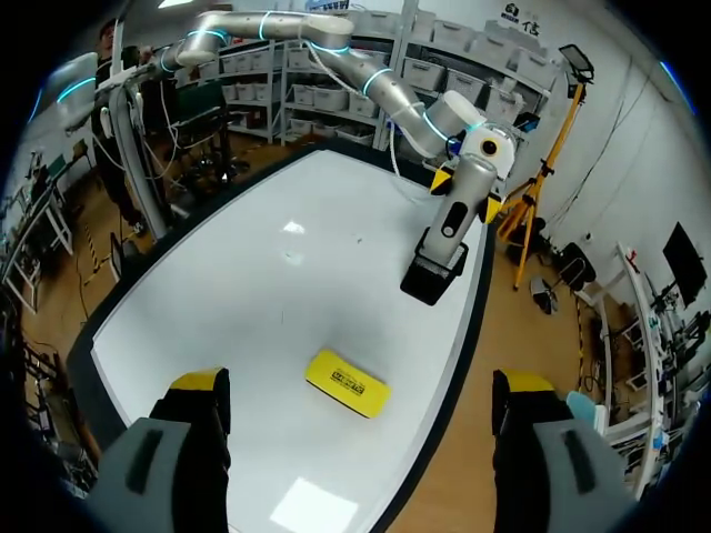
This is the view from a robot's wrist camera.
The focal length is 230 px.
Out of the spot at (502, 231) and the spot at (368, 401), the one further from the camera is the spot at (502, 231).
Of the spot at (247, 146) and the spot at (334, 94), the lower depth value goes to the spot at (334, 94).
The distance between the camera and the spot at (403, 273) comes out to 0.43 metres.
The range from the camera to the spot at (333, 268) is 0.42 metres.
